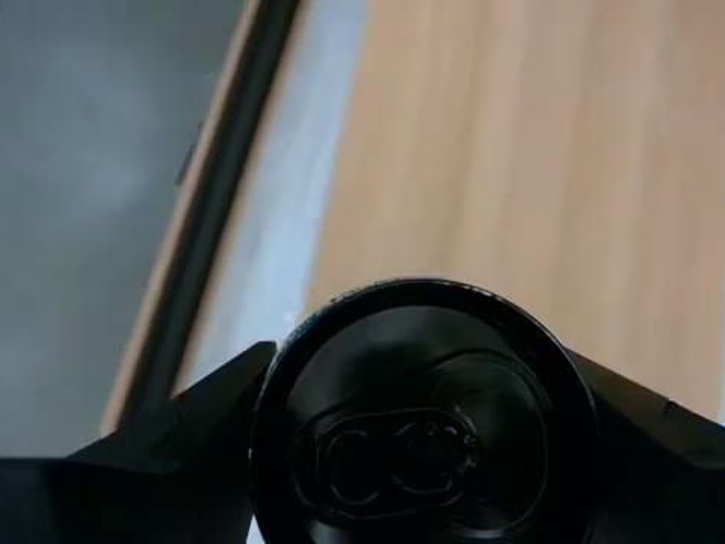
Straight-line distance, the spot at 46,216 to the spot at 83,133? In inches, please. 9.3 inches
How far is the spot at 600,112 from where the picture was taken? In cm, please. 24.7 centimeters
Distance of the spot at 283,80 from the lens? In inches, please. 12.3 inches
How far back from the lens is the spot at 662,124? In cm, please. 24.4 centimeters
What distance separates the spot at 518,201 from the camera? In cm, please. 24.4 centimeters
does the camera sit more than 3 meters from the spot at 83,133 No
